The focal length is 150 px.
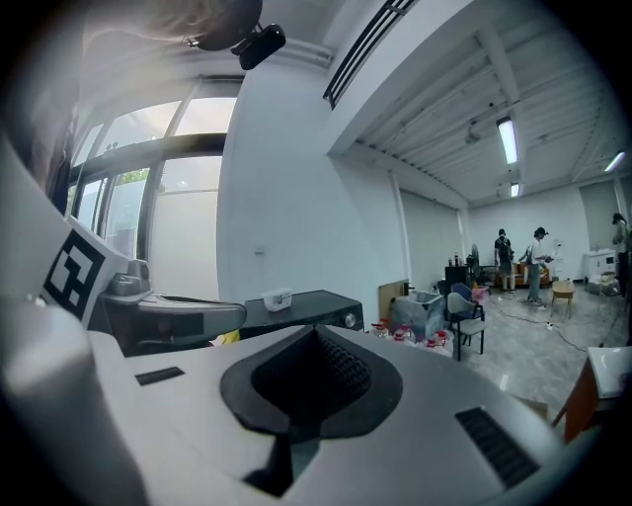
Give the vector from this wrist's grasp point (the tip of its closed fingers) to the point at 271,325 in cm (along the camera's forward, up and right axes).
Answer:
(44.2, -23.5, -16.8)

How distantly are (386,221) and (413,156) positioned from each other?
133.6cm

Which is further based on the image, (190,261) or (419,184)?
(419,184)

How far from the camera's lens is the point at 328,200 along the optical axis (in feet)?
5.168

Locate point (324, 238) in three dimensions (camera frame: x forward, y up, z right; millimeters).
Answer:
(1521, 152, 96)

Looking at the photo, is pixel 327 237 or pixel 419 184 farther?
pixel 419 184

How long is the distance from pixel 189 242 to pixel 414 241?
330.4 centimetres

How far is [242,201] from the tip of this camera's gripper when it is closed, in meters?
1.428

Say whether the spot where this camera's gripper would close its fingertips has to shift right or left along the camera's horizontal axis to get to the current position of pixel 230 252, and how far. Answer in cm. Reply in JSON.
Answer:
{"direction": "left", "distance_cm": 72.5}

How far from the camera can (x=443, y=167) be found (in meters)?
2.096

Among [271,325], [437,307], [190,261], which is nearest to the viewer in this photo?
[271,325]

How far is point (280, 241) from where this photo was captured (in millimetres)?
1360

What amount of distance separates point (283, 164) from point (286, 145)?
271 mm

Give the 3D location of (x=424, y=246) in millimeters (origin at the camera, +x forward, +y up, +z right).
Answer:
(2520, 134, 2121)

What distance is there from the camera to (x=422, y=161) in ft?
6.692

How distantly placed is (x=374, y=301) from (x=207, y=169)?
8.503ft

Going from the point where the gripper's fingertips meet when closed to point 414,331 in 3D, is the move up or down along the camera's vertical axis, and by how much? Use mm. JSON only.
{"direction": "down", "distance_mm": 839}

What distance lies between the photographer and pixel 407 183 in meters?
2.330

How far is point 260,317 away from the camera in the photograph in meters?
0.633

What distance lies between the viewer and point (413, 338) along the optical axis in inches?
50.54

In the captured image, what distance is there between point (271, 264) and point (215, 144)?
166.1cm

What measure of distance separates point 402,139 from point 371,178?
73.5 cm

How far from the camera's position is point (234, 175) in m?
1.235

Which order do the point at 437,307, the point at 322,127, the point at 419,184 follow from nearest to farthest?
the point at 437,307, the point at 322,127, the point at 419,184

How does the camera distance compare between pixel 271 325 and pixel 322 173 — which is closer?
pixel 271 325

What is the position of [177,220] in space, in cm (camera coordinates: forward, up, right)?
(125.5, 35.3, -149.3)

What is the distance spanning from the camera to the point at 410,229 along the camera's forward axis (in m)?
2.374
